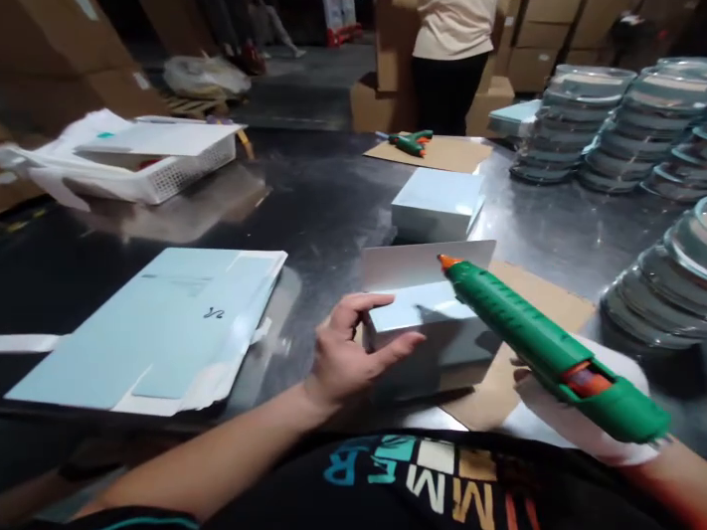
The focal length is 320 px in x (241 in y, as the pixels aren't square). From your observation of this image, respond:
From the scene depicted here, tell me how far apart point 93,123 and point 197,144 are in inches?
10.90

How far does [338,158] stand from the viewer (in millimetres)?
953

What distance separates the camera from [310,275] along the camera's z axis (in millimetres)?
638

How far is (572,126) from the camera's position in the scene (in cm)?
63.8

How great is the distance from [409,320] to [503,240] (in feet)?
1.513

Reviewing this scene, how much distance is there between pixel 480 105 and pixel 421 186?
5.648ft

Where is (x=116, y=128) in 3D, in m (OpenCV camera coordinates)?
(-0.585, -0.460, 0.909)

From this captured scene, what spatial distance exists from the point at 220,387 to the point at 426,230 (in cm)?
42.2

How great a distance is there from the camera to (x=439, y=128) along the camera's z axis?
1.887 metres

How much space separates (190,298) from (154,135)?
674mm

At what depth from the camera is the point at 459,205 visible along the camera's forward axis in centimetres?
52.3

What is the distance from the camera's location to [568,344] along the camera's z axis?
0.163 meters

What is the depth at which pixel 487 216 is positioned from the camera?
27.00 inches

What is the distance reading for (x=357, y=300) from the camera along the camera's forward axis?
0.276 meters

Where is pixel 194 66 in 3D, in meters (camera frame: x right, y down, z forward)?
(-1.423, -2.442, 3.186)

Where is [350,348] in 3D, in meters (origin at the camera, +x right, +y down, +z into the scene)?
(0.000, 0.095, 0.277)

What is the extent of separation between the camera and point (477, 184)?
1.851ft

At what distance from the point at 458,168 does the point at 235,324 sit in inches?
30.60
